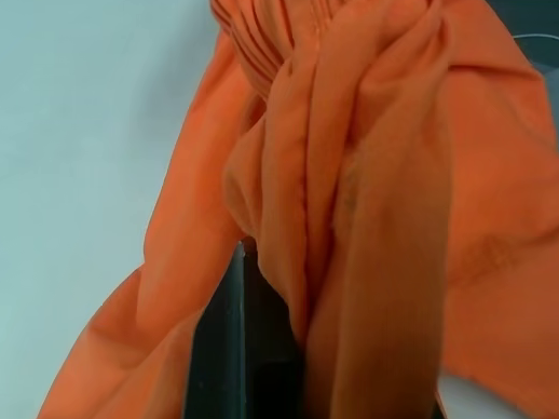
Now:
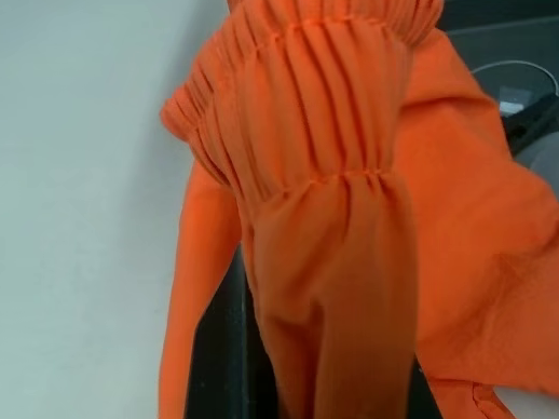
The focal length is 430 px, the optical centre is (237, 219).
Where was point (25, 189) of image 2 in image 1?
[18, 19]
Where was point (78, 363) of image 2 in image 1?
[43, 171]
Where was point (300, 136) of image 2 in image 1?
moved
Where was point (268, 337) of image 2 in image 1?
moved
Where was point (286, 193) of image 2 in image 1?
moved
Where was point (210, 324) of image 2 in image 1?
on the gripper
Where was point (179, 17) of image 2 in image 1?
out of view
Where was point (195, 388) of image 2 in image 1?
on the gripper
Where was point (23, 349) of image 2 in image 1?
out of view
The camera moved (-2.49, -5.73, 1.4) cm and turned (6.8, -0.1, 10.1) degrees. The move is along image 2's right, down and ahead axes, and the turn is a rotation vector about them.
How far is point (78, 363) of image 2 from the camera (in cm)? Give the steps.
In image 1: (43, 171)
Lens distortion: small
With the camera's turn undone = (43, 171) rotated by (-6.8, 0.1, -10.1) degrees = (43, 257)
Parallax in y = 257 − 363 = -106 px
Pixels from centre = 257 − 219 = 38 px
Depth = (focal length × move down − pixels from centre × move ahead) / parallax = (430 × (-5.73) − 38 × 1.4) / (-106) = (-2463.9 − 53.2) / (-106) = -2517.1 / (-106) = 23.7 cm
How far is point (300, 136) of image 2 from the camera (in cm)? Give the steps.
In image 1: it moved, so can't triangulate
Depth ≈ 6.1 cm
